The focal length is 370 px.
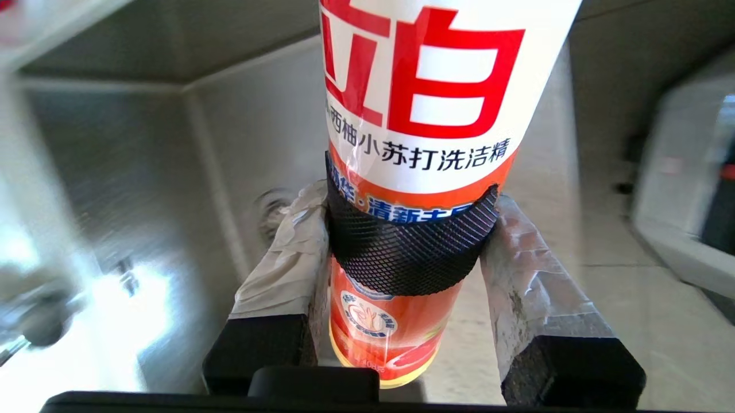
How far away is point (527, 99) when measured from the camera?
0.079 metres

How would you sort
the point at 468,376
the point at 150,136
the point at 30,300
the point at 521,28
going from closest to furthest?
the point at 521,28
the point at 468,376
the point at 30,300
the point at 150,136

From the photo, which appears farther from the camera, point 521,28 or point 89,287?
point 89,287

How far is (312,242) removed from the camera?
0.106 metres

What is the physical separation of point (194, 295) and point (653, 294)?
0.872m

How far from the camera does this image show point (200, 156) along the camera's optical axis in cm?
55.4

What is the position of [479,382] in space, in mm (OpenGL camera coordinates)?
(68, -106, -228)

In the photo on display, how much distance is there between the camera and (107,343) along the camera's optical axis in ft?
1.427

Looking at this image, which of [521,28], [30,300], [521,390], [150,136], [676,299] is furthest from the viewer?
[676,299]

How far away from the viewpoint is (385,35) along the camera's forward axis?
0.220 feet

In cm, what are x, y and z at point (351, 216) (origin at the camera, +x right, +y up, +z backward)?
(-0.5, -0.2, -10.4)

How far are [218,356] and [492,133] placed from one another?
0.074 meters

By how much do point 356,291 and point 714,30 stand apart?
0.860 meters

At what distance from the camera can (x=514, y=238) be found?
109 mm

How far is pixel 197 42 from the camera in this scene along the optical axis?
1.326 feet

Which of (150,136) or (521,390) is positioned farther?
(150,136)

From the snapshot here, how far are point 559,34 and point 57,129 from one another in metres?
0.504

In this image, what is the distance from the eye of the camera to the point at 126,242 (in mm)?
457

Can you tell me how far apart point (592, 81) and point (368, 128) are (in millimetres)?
840

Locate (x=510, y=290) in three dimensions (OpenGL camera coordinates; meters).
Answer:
(0.038, -0.021, -0.099)

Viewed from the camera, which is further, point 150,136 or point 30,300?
point 150,136

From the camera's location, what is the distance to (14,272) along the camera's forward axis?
43.4cm

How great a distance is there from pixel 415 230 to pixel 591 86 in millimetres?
828
